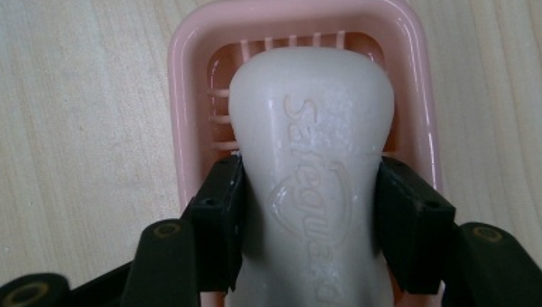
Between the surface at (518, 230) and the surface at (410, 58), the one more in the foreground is the surface at (410, 58).
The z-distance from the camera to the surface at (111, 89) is 129mm.
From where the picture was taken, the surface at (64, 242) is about 129mm away.
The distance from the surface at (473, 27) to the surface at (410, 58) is 58mm.
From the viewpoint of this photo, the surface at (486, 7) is 129mm away.
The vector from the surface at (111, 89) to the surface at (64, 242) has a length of 68mm.
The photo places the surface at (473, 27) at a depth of 129mm.
